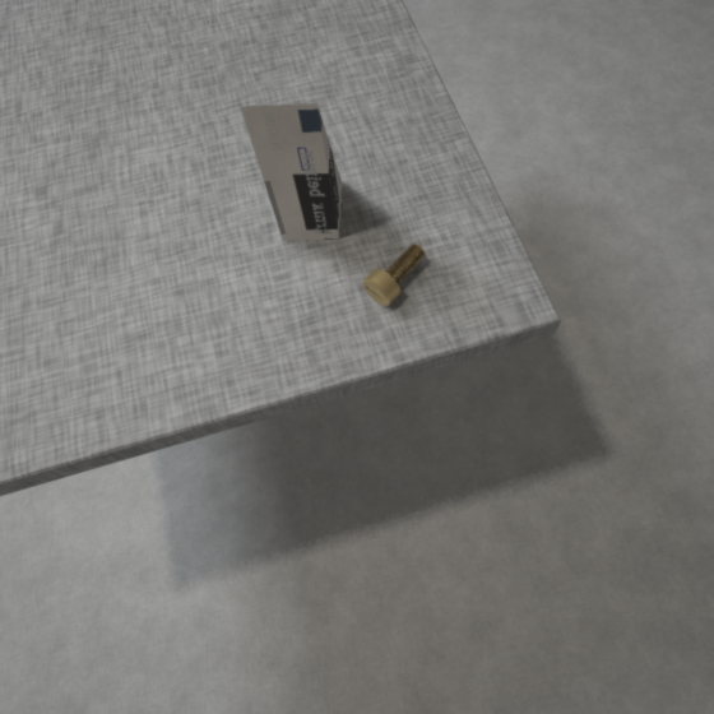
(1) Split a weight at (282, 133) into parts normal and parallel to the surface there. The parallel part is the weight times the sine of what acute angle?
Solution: 90°
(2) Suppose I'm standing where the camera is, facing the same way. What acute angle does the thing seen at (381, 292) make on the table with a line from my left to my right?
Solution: 47°
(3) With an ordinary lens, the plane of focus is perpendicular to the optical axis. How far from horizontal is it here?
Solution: 24°
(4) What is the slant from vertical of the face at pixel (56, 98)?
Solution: 90°
